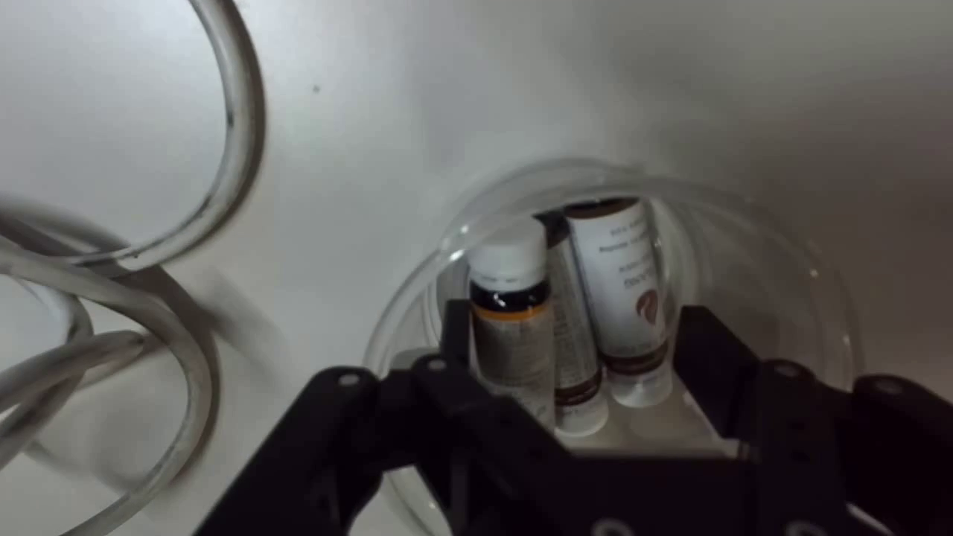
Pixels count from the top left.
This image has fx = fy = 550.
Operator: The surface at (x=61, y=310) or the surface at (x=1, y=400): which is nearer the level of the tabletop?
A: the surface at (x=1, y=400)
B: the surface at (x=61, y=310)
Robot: B: the surface at (x=61, y=310)
